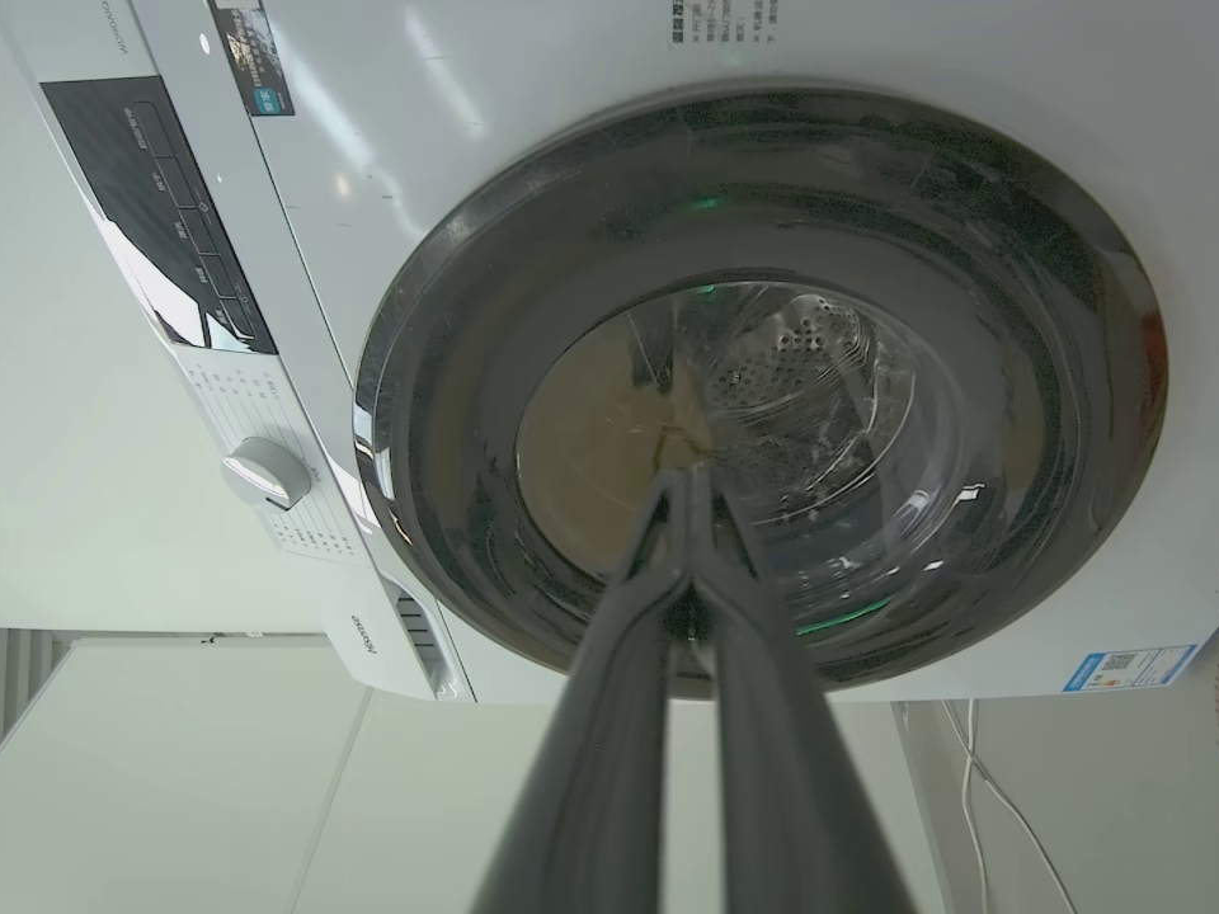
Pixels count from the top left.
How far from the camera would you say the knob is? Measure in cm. about 46.4 cm
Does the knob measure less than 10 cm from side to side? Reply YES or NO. YES
